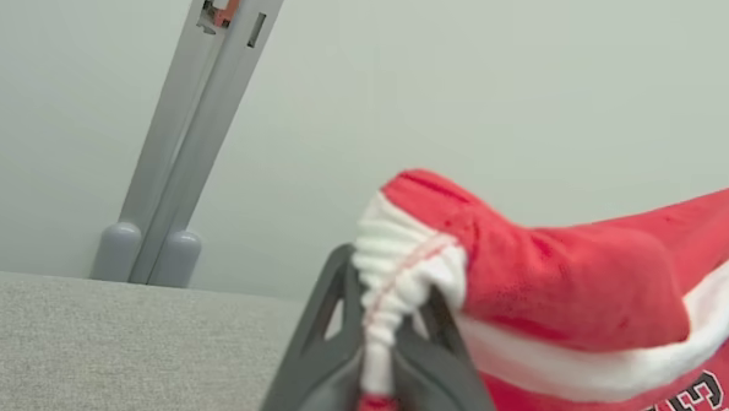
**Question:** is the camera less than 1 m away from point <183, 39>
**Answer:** yes

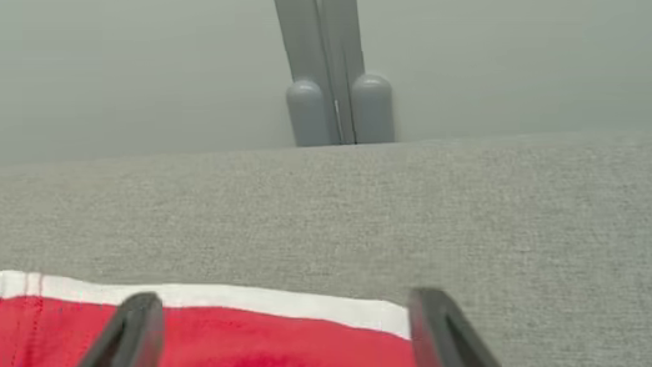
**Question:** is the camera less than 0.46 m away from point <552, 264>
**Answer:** yes

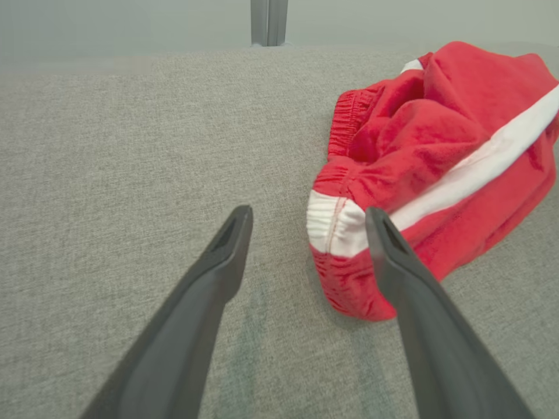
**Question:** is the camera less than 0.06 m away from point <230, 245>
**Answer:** no

